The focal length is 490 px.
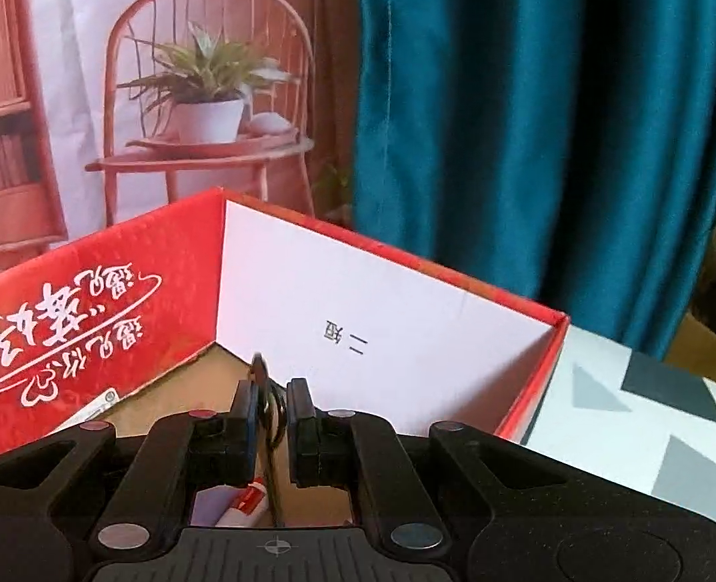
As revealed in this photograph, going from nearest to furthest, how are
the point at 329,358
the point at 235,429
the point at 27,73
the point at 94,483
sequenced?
the point at 94,483
the point at 235,429
the point at 329,358
the point at 27,73

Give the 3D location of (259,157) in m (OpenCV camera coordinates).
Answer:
(-0.205, -0.282, 1.014)

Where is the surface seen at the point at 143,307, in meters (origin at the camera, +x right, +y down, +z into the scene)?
(-0.134, 0.011, 0.293)

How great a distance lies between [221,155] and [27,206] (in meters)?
0.419

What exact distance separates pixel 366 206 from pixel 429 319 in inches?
10.95

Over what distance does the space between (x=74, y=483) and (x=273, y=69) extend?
1.006 meters

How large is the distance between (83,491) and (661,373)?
473 mm

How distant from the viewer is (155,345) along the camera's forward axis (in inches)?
12.29

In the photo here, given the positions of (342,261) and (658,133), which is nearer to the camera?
(342,261)

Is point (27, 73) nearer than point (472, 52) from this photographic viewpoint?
No

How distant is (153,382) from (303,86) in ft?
2.722

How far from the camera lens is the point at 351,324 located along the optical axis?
0.951 feet

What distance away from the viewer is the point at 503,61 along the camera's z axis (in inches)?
14.97

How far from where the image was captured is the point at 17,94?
2.356ft

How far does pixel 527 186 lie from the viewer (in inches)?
17.21

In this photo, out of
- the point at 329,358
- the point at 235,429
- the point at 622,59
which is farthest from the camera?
the point at 622,59

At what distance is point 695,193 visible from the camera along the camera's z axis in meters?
0.491

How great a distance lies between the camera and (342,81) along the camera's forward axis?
3.363 ft

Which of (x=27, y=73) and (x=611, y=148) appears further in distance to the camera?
(x=27, y=73)

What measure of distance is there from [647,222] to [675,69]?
0.506 feet

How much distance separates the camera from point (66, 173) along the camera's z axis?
0.833 meters

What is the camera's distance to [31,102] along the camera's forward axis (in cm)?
73.8

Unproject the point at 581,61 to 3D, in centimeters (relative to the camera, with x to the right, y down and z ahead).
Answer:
(20.9, -20.0, 38.3)
